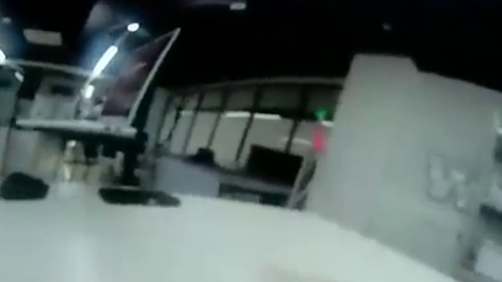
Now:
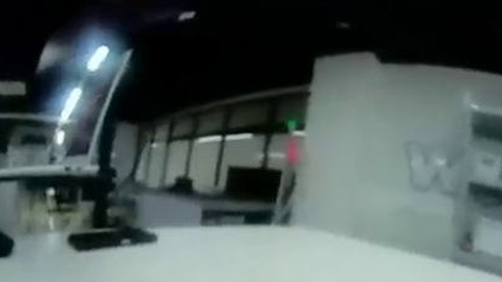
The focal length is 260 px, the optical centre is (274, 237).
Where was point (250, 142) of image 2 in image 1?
[277, 124]
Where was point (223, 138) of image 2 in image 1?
[251, 116]
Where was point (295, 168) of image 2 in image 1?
[318, 157]
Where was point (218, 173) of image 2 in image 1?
[240, 149]
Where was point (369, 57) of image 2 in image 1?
[408, 62]
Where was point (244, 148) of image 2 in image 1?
[270, 129]
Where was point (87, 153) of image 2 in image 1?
[128, 116]
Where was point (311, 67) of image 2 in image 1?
[349, 62]
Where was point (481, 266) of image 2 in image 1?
out of view
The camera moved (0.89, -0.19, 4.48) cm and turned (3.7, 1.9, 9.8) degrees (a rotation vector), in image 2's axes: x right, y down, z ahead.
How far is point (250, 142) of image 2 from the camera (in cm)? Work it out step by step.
Same point in image 1: (277, 124)
Lens distortion: too large to triangulate
Depth ~ 403.2 cm
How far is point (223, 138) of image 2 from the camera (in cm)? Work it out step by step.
Same point in image 1: (251, 116)
Lens distortion: too large to triangulate
Depth ~ 429.6 cm
